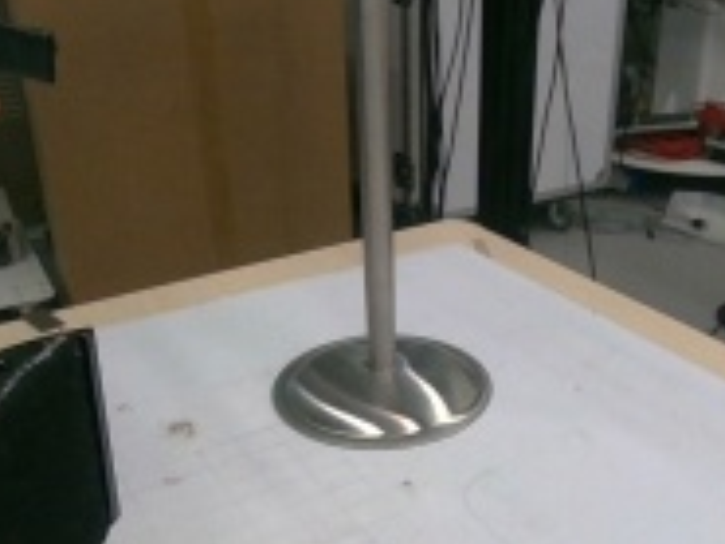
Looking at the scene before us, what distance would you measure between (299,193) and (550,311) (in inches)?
61.09

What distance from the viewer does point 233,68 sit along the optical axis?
79.01 inches

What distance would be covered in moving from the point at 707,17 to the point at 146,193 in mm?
2093

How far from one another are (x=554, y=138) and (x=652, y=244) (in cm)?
44.9

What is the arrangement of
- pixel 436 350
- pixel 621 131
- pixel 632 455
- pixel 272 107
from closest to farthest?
1. pixel 632 455
2. pixel 436 350
3. pixel 272 107
4. pixel 621 131

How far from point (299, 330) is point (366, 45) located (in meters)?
0.253

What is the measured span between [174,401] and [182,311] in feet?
0.477

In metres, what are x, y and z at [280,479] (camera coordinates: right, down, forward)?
(-0.047, 0.120, 0.489)

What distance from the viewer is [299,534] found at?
44.4 centimetres

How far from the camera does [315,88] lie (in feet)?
6.865

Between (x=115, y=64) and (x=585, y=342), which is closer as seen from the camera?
(x=585, y=342)

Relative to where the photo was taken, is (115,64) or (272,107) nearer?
(115,64)

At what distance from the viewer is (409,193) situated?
246.8cm

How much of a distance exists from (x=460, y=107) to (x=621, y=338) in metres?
1.318

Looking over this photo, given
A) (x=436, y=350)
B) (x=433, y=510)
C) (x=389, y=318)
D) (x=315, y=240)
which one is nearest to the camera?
(x=433, y=510)

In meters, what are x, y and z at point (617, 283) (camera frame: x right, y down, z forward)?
(0.712, 0.034, 2.349)

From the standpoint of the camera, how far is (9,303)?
2107mm

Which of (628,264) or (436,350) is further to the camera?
(628,264)

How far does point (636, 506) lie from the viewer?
1.475ft

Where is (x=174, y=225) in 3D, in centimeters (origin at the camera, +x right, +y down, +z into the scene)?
(-45.3, -11.1, 210.7)

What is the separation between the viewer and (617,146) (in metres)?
3.046

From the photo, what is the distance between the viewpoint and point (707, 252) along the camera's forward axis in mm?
2541

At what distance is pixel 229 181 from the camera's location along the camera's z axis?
2.113 m
